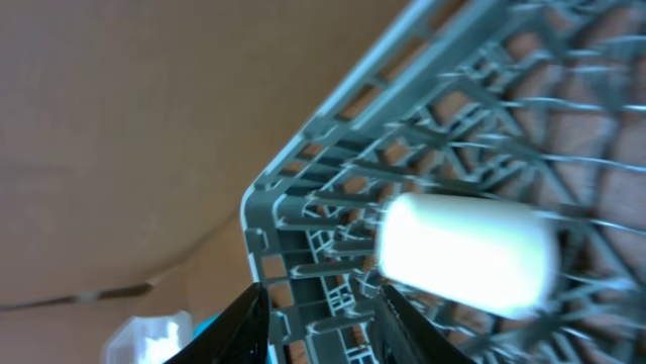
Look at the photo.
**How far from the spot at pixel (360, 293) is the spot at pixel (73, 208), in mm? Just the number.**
392

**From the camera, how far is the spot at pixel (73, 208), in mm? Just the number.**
434

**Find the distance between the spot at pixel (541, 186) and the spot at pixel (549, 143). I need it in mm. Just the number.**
33

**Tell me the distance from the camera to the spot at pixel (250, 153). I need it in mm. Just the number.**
444

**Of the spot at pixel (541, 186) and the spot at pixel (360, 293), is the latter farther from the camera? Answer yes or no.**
yes

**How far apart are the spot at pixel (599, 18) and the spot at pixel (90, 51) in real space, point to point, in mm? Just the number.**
369

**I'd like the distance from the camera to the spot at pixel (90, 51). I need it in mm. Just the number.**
250

